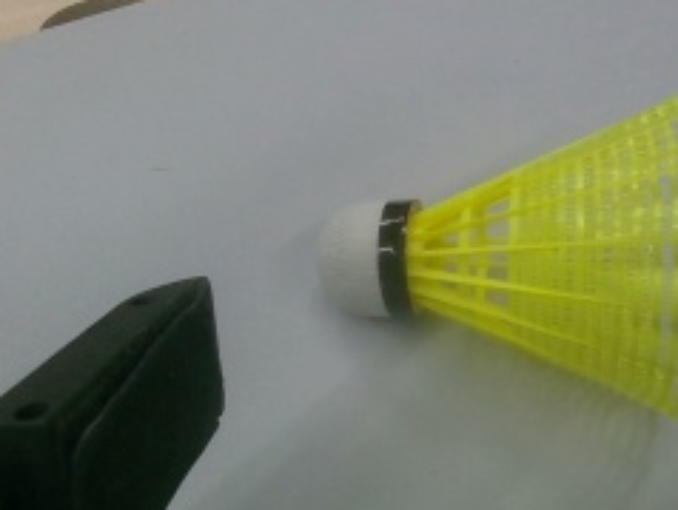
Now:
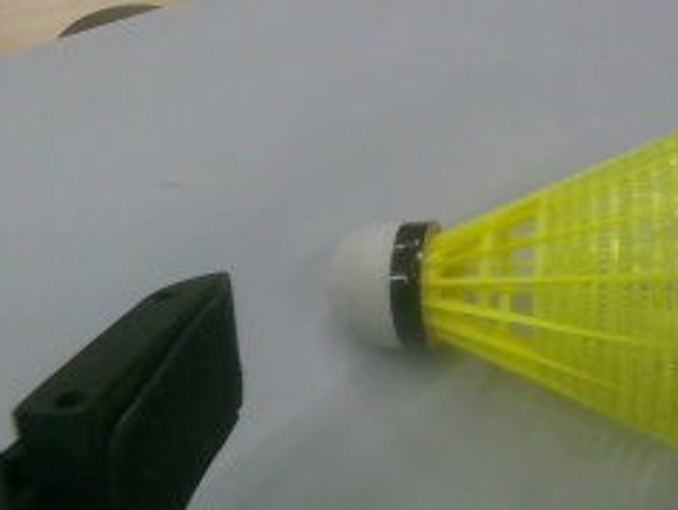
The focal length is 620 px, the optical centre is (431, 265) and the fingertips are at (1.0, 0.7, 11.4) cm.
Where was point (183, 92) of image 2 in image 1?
[170, 82]
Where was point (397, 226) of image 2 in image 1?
[382, 204]
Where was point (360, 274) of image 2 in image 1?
[349, 248]
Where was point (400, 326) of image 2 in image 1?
[387, 295]
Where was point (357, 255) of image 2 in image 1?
[346, 230]
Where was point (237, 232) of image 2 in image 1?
[228, 213]
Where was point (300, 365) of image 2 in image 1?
[293, 335]
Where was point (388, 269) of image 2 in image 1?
[376, 242]
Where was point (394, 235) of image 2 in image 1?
[380, 212]
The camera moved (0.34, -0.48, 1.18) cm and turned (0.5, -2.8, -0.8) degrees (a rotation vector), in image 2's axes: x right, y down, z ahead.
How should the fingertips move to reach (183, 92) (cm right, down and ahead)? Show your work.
Same point in image 1: (170, 82)
Lens distortion: small
With the camera's turn undone = (170, 82) rotated by (-0.5, 2.8, 0.8) degrees = (208, 88)
Parallax in x = 208 - 183 = 25 px
Pixels from centre = 208 - 431 = -223 px
Depth = (focal length * move right - pixels from centre * move ahead) / parallax = (620 * 0.34 - (-223) * 1.18) / 25 = (210.8 - (-263.14)) / 25 = 473.94 / 25 = 19.0 cm
Right of the camera = (x - centre x) * depth / focal length = (183 - 431) * 19.0 / 620 = -7.6 cm
Down from the camera = (y - centre y) * depth / focal length = (92 - 265) * 19.0 / 620 = -5.3 cm
From the fingertips = (right, down, depth) - fingertips = (-7.6, -5.3, 19.0) - (1.0, 0.7, 11.4) = (-8.6, -6.0, 7.6) cm
Would the fingertips close on that exact spot? no
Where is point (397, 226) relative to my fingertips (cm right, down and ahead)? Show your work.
Same point in image 1: (382, 204)
Lens distortion: small
With the camera's turn undone = (382, 204) rotated by (-0.5, 2.8, 0.8) degrees = (413, 209)
Parallax in y = 209 - 226 = -17 px
Pixels from centre = 209 - 265 = -56 px
Depth = (focal length * move down - pixels from centre * move ahead) / parallax = (620 * (-0.48) - (-56) * 1.18) / (-17) = (-297.6 - (-66.08)) / (-17) = -231.52 / (-17) = 13.6 cm
Right of the camera = (x - centre x) * depth / focal length = (397 - 431) * 13.6 / 620 = -0.7 cm
Down from the camera = (y - centre y) * depth / focal length = (226 - 265) * 13.6 / 620 = -0.9 cm
From the fingertips = (right, down, depth) - fingertips = (-0.7, -0.9, 13.6) - (1.0, 0.7, 11.4) = (-1.7, -1.6, 2.2) cm
Would the fingertips close on that exact spot? no
